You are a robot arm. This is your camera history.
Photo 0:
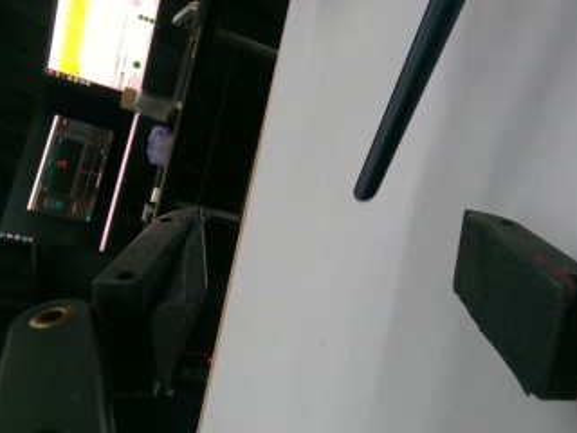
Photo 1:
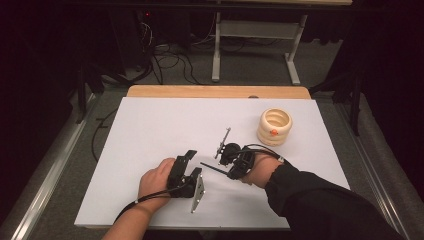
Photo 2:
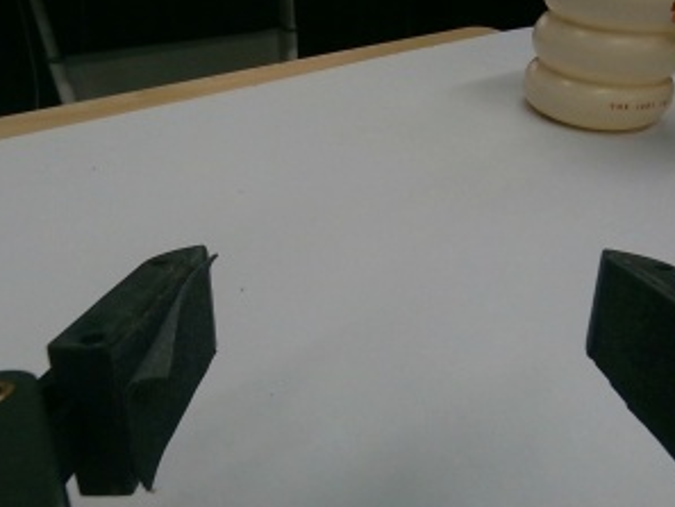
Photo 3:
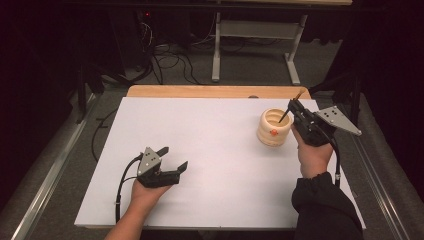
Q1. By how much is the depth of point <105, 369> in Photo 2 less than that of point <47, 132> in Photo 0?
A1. 1395 mm

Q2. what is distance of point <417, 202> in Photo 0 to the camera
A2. 164 mm

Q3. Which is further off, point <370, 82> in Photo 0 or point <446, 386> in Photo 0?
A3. Point <370, 82> in Photo 0

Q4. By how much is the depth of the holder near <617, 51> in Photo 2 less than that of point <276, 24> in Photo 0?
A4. 1443 mm

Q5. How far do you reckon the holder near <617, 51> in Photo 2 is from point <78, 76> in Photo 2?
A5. 1548 mm

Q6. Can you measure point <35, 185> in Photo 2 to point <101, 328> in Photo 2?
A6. 254 mm

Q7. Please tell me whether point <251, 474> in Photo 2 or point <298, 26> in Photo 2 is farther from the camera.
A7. Point <298, 26> in Photo 2

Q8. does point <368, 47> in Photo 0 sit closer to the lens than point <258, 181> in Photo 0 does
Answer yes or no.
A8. Yes

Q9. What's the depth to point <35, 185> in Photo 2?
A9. 279 mm

